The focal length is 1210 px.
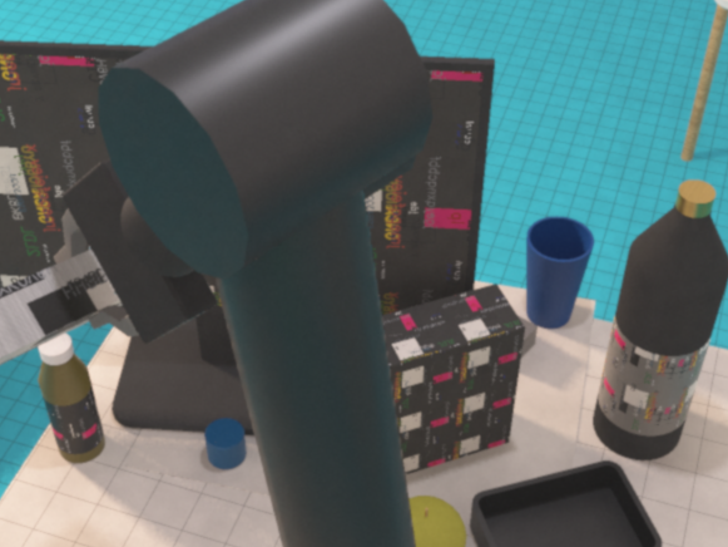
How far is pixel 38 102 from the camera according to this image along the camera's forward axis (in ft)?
3.40

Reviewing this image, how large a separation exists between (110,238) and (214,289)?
397 millimetres

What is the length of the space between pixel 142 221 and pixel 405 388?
0.41 metres

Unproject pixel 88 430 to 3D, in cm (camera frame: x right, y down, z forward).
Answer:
(-26.8, 15.3, 116.4)

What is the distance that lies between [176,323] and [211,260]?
249 millimetres

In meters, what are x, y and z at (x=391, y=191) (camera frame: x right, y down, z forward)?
(0.025, -0.073, 1.079)

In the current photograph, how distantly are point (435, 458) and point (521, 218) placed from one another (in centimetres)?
170.0

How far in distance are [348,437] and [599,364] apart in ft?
2.32

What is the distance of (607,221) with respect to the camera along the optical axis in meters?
2.82

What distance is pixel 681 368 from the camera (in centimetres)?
109.9

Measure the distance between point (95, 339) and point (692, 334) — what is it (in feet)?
5.63

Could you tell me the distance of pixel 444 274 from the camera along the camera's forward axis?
3.761 feet

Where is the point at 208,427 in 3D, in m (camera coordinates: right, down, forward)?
(-0.152, 0.150, 1.177)

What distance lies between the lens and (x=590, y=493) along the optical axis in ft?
3.81

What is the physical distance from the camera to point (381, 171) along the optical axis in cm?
55.5

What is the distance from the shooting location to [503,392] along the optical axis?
1145 millimetres

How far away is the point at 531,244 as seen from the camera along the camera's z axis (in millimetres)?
1283

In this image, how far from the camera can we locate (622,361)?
112.2 cm
